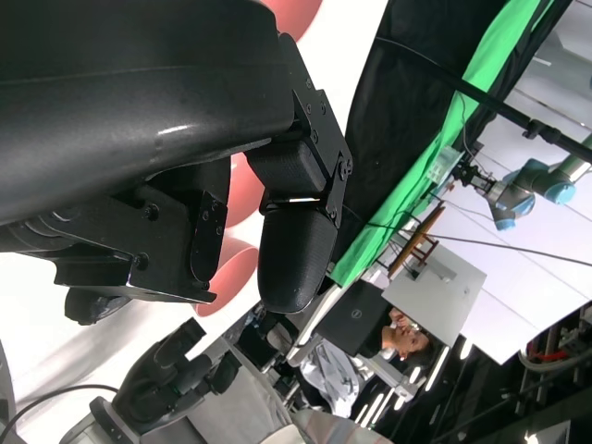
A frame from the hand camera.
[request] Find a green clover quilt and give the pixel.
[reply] not visible
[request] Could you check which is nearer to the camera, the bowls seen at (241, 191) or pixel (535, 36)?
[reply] the bowls seen at (241, 191)
